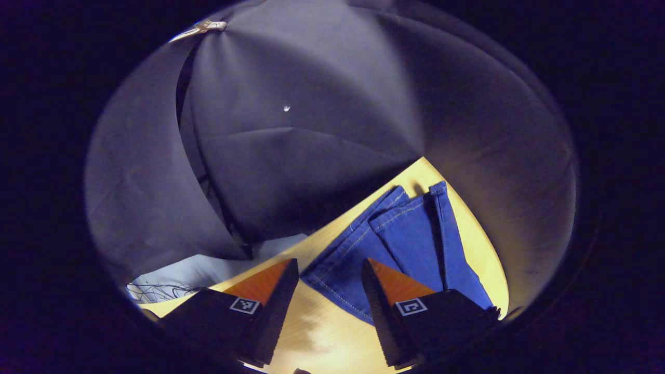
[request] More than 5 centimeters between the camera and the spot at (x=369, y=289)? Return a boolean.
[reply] true
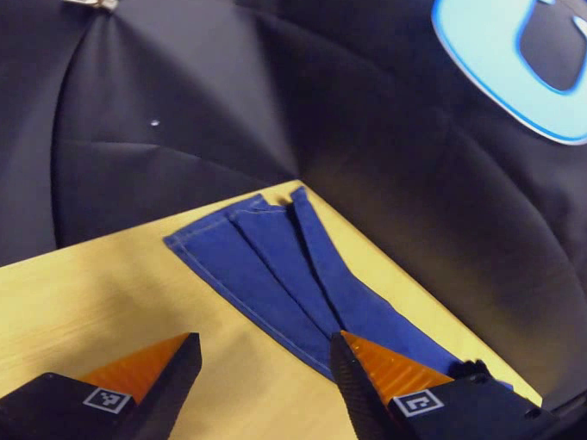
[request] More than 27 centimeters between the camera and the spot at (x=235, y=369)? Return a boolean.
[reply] false
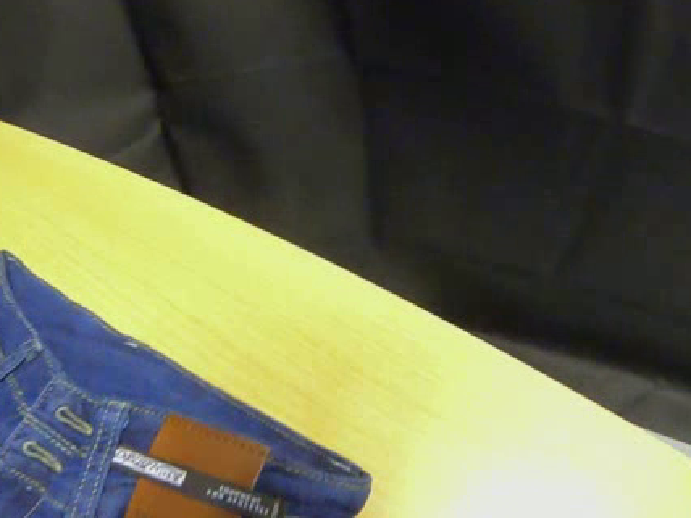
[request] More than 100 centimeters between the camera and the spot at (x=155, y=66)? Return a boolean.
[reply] false
